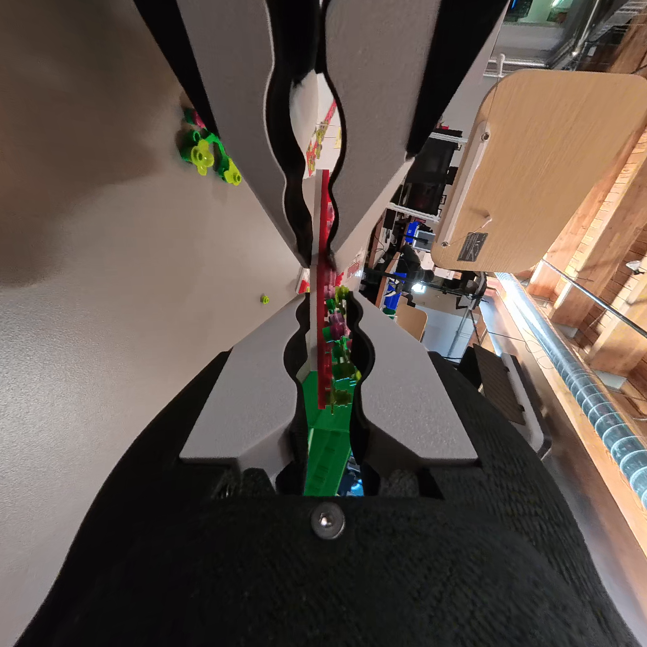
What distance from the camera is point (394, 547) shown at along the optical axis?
0.154ft

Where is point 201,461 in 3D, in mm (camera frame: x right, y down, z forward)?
(-27, 31, 65)

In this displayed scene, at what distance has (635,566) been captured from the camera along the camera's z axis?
178.8cm

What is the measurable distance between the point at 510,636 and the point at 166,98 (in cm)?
18.4

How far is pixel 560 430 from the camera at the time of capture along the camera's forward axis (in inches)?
117.21

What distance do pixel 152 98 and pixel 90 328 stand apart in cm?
9.6

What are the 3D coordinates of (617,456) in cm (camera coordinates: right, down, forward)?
(205.3, 92.8, 195.6)

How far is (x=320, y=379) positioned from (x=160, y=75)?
140mm

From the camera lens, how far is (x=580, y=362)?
2.79 m

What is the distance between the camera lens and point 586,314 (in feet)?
13.03

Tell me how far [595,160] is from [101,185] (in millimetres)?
670

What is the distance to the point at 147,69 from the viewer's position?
11.2 cm

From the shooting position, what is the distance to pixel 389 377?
85 millimetres

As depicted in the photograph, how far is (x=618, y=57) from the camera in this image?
13.942 ft

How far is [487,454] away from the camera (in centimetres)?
6.4

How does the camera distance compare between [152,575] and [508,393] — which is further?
[508,393]

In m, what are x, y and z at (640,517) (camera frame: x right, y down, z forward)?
(2.222, 1.358, 1.962)

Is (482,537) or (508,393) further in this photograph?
(508,393)

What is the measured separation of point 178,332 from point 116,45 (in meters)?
0.12

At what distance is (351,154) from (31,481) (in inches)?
6.70

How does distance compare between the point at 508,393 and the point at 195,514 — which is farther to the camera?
the point at 508,393
